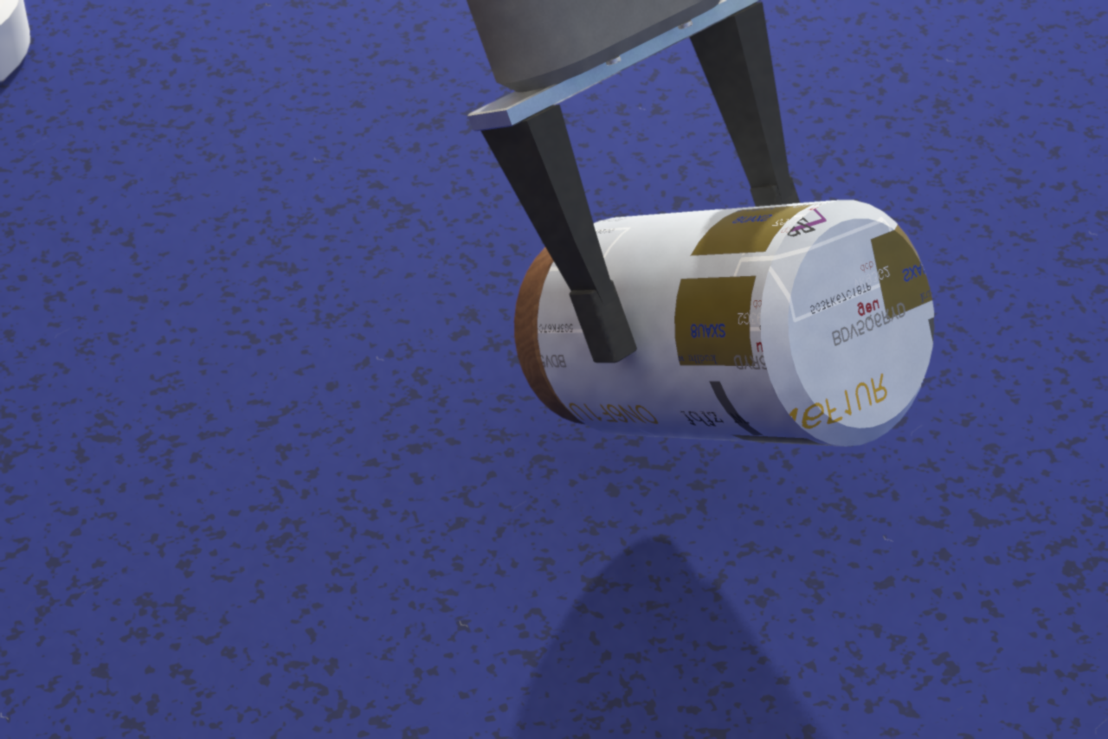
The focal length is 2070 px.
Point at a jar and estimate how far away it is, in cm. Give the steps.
Position in the image: (741, 326)
Edges: (724, 209), (724, 440)
Span in the image = 440 − 209 = 231 px
Physical span ≈ 7.6 cm
Depth = focal length × physical span ÷ span in the image = 2070 × 7.6 ÷ 231 = 68.1 cm
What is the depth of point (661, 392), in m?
0.686
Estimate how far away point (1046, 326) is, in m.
0.853
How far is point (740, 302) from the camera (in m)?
0.647
